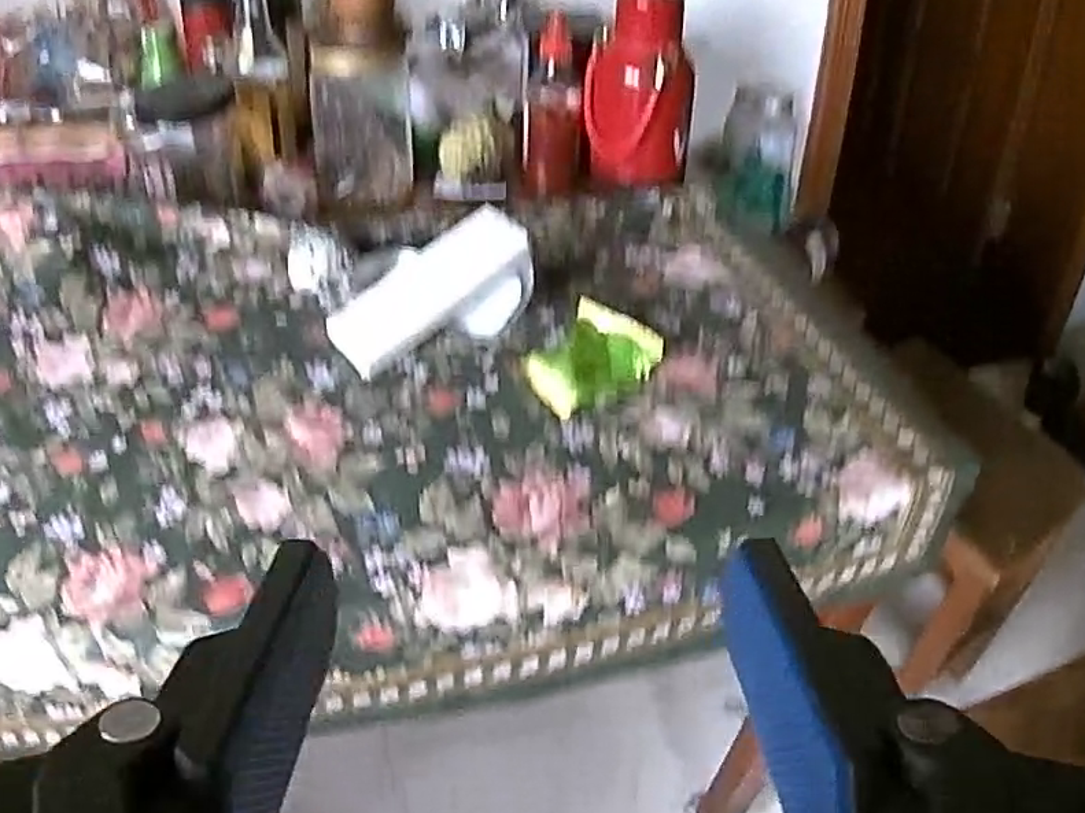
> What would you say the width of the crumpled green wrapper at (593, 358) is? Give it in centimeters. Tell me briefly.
Somewhere near 5.9 centimetres.
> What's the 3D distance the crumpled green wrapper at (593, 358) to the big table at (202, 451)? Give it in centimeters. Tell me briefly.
Estimated: 26.8 centimetres.
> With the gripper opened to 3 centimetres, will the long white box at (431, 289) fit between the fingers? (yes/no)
No.
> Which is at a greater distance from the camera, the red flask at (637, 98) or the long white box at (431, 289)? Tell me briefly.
The red flask, it's more distant.
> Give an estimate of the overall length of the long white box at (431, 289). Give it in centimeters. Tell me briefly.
About 16.0 centimetres.
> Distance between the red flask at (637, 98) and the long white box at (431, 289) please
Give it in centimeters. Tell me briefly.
My estimate is 29.1 centimetres.
